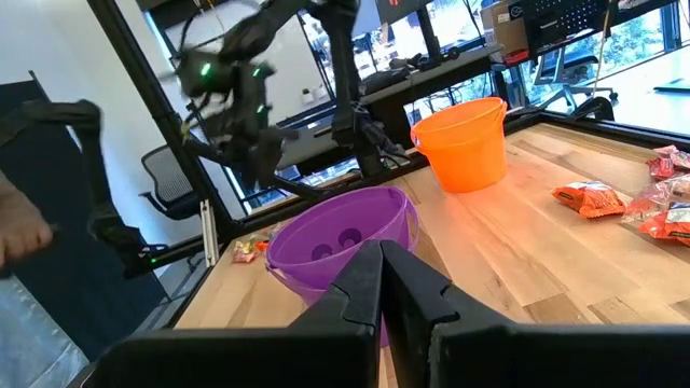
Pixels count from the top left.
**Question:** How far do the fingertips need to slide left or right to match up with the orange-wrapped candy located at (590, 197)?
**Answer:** Right: 9.9 in

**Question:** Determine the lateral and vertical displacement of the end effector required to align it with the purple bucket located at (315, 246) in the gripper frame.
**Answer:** Left: 2.2 in, then down: 5.6 in

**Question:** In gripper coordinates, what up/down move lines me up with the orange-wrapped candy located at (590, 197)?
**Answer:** Down: 3.2 in

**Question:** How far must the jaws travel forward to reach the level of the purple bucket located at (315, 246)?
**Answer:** 10.4 in

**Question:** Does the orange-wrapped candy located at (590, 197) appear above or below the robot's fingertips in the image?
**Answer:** Above

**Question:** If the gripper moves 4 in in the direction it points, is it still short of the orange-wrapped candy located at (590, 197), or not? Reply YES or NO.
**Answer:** YES

